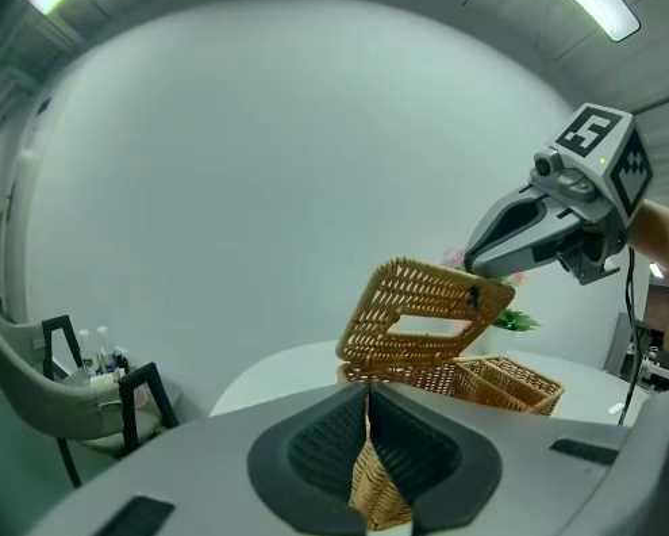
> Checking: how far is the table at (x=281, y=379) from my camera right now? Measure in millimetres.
296
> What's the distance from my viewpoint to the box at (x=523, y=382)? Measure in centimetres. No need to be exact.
19
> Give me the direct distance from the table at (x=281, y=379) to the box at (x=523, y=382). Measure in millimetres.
363
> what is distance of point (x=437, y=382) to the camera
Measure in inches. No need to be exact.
9
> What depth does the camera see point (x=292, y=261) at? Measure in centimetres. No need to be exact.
60
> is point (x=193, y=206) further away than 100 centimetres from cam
no
